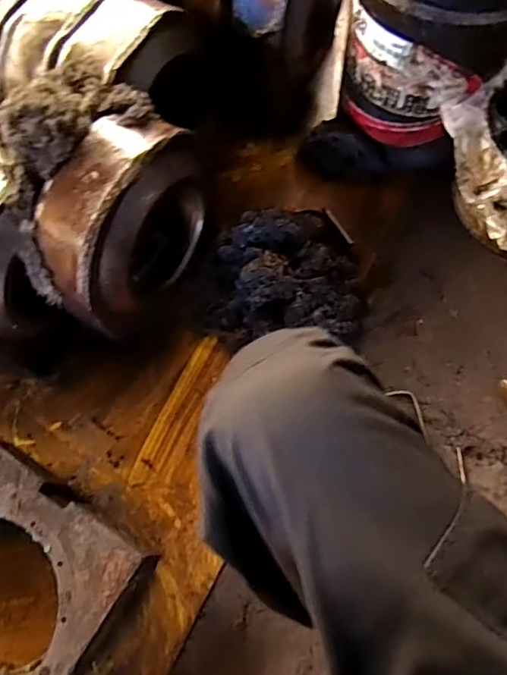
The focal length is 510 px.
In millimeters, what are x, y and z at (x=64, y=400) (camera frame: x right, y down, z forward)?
(-310, 104, 844)

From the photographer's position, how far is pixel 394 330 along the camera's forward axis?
2.846 ft

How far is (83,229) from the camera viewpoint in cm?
61.5

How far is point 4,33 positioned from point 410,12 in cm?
56.4

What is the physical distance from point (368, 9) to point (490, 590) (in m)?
0.763

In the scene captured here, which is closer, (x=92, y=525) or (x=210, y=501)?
(x=210, y=501)

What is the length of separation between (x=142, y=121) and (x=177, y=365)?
0.381m

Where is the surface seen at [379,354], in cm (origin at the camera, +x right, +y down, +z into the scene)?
(20.7, 2.8, 84.7)

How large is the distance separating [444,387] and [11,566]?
2.330ft

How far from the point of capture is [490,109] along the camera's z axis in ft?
2.663

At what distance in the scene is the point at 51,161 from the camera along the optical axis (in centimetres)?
61.6

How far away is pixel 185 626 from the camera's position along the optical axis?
0.709 metres

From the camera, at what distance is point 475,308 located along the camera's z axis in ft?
2.836

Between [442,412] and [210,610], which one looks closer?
[210,610]

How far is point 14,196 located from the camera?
24.27 inches

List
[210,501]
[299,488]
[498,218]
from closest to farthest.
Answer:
[299,488]
[210,501]
[498,218]

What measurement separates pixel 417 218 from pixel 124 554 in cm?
72.6

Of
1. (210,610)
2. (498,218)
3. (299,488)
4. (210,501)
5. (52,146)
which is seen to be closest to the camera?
(299,488)

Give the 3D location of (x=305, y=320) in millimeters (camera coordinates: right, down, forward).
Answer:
(84, -28, 830)

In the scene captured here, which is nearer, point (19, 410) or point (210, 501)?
point (210, 501)

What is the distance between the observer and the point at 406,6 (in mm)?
680

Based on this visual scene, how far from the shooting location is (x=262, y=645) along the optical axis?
0.696 meters

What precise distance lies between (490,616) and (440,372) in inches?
21.49
